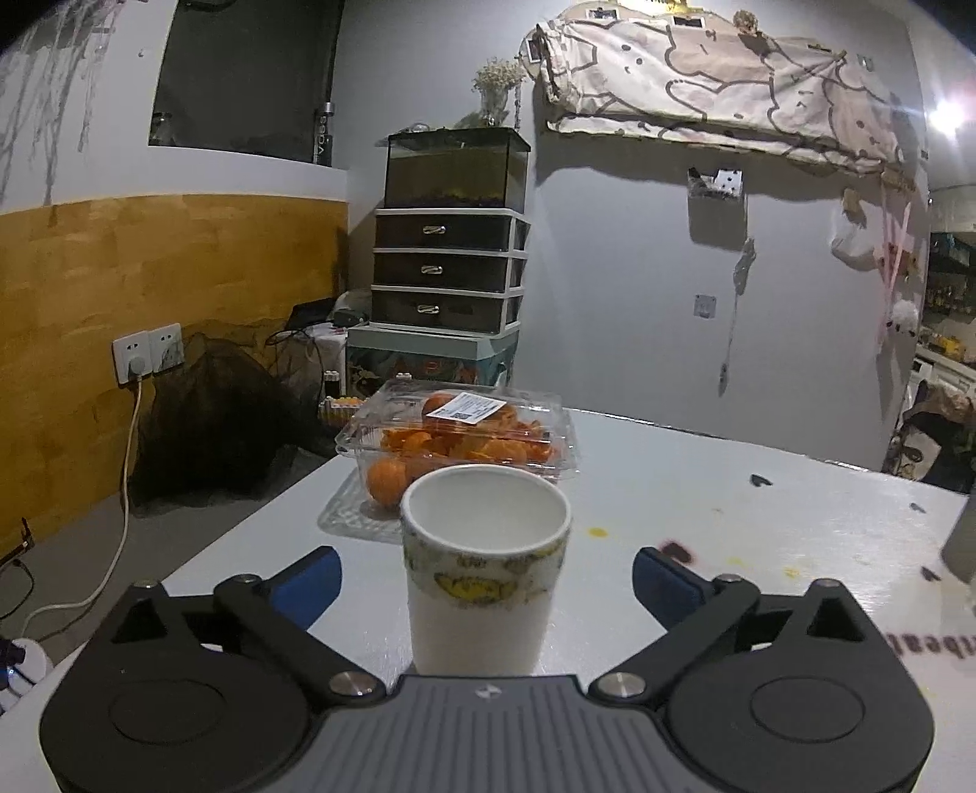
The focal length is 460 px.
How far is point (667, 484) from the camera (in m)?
0.414
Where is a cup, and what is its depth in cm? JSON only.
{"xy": [493, 587], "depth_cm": 15.0}
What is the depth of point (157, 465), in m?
0.659
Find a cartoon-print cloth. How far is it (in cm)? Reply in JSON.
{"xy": [709, 83], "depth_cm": 74.2}
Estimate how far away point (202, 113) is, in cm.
66.0
